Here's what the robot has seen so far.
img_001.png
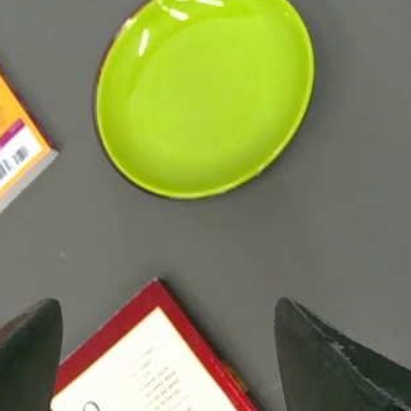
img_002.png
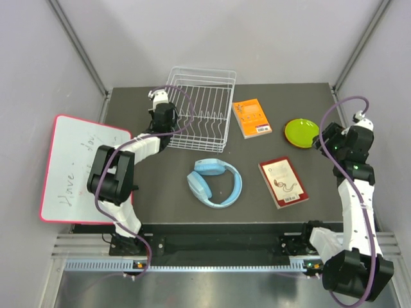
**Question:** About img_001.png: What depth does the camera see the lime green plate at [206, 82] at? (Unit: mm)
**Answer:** 347 millimetres

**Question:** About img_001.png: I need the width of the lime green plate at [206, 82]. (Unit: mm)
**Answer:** 153 millimetres

